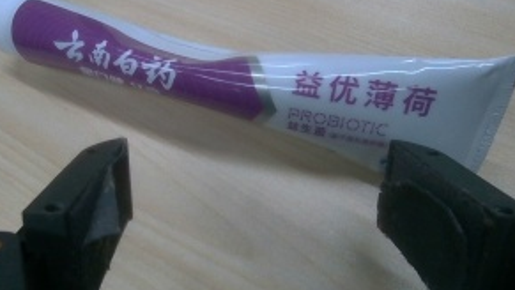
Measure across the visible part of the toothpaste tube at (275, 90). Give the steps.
Actual size ≈ 17.1 cm
Endpoints: (25, 59), (499, 119)
Apparent size = sqrt((499 - 25)^2 + (119 - 59)^2) = 478 px
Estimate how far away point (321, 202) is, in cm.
13.0
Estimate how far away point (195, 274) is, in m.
0.127
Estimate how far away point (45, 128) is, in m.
0.163
